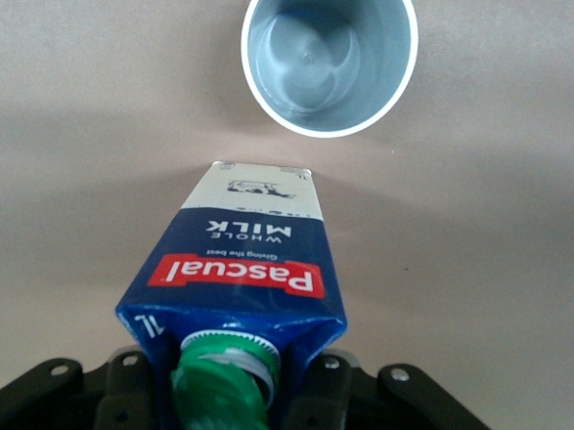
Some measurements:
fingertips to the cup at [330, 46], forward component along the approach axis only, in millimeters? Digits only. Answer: 109
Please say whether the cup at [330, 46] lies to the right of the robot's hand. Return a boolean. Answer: true
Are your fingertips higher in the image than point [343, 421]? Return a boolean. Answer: true
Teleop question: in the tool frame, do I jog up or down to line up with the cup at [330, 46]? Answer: up
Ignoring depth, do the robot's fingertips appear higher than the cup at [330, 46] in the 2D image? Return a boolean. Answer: false
